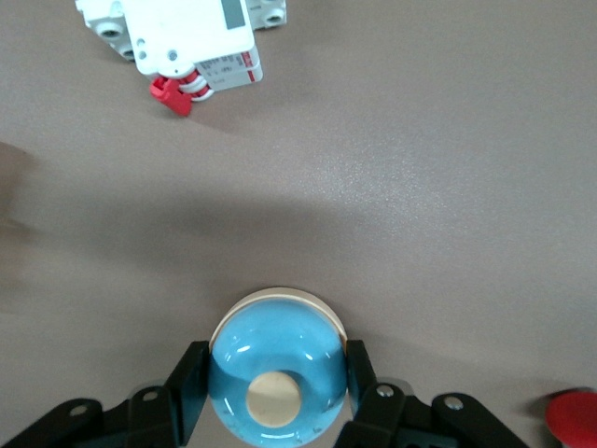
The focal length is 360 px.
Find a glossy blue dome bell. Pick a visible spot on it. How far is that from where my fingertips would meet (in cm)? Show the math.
Where the fingertips would meet: at (276, 357), depth ≈ 16.4 cm
Glossy blue dome bell: at (277, 370), depth ≈ 13.0 cm
Forward = object depth − fingertip depth = 13.0 − 16.4 = -3.4 cm
Right of the fingertips ≈ 0.2 cm
Down from the fingertips ≈ -0.8 cm
Straight-line distance = √(forward² + right² + down²) = √((-3.4)² + 0.2² + (-0.8)²) = 3.5 cm
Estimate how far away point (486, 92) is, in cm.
16.5
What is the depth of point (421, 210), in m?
0.17
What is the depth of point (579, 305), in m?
0.17
